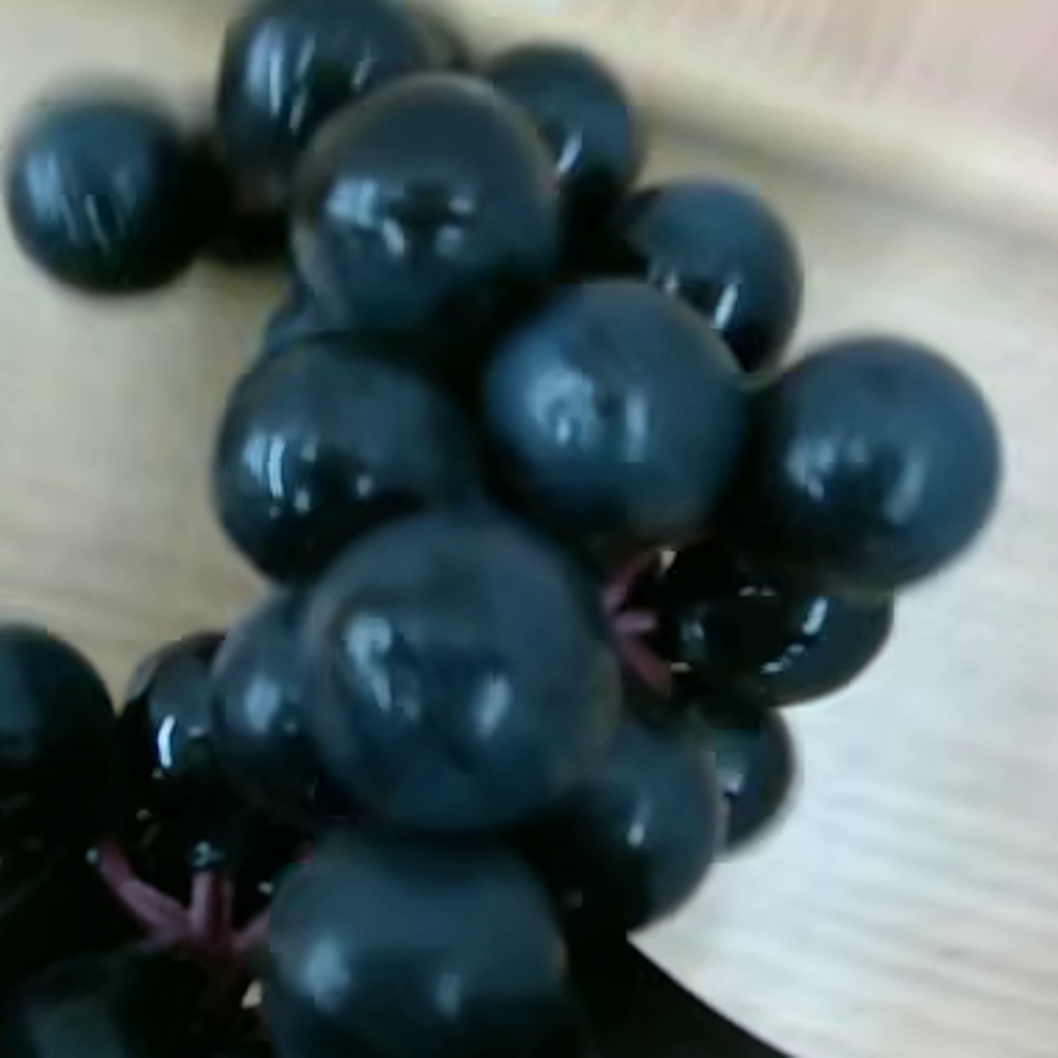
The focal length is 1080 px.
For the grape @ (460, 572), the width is 25 millimeters.
